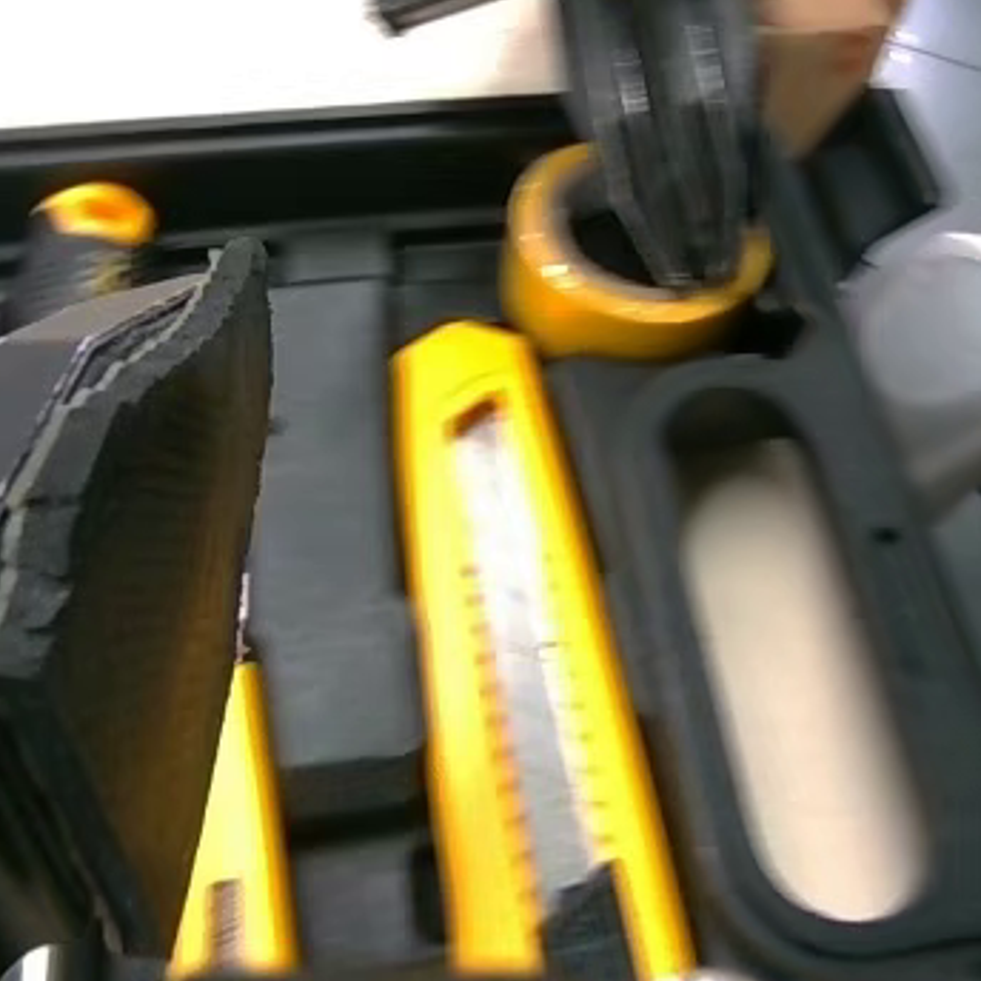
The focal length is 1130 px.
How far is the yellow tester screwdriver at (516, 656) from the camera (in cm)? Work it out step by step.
Real span ≈ 3.4 cm
Opposite edges: (423, 669), (615, 644)
Span in pixels = √((615 - 423)² + (669 - 644)²) = 194 px
Distance from the camera = focal length · real span / span in pixels = 1130 · 3.4 / 194 = 19.8 cm
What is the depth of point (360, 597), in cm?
19.6
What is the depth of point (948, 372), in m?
0.325
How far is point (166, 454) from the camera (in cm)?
6.9
